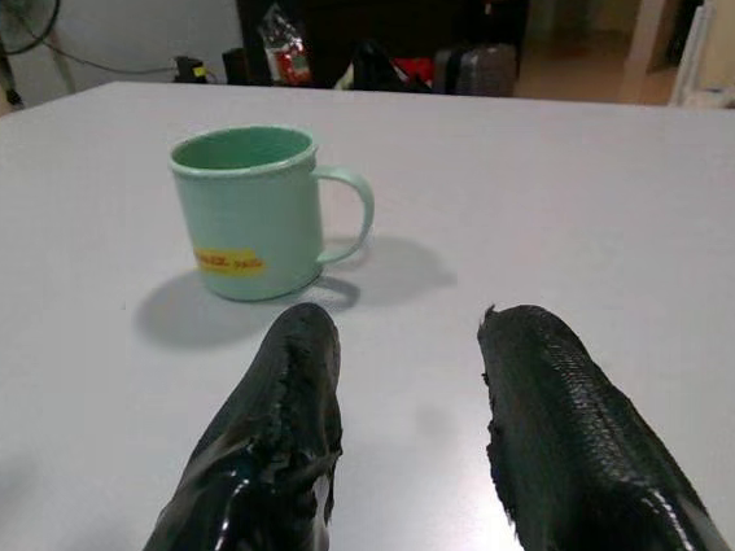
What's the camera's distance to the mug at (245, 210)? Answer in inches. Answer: 10.2 in.
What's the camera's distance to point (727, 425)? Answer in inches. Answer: 8.1 in.
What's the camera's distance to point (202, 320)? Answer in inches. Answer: 11.1 in.
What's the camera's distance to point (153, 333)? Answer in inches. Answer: 10.9 in.
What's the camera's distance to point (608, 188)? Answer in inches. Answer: 15.6 in.
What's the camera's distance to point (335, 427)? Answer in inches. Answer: 3.2 in.
